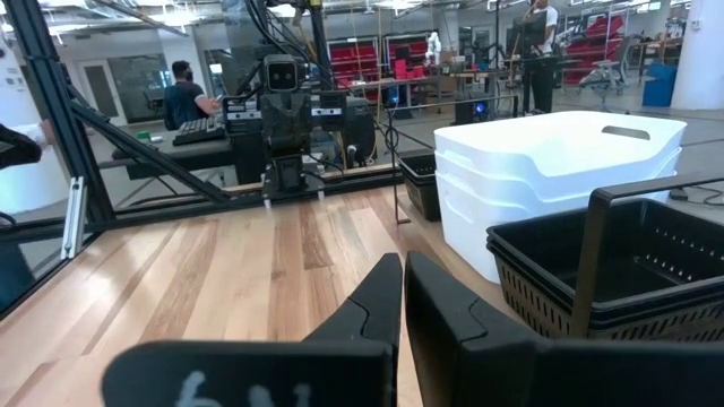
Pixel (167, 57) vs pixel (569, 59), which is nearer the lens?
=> pixel (167, 57)
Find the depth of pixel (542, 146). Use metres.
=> 0.423
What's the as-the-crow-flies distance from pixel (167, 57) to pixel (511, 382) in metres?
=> 4.721
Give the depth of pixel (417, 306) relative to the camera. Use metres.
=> 0.088
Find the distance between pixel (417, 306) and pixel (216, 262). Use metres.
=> 0.520
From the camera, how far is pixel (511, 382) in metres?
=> 0.045
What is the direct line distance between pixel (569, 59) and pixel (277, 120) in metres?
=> 5.042
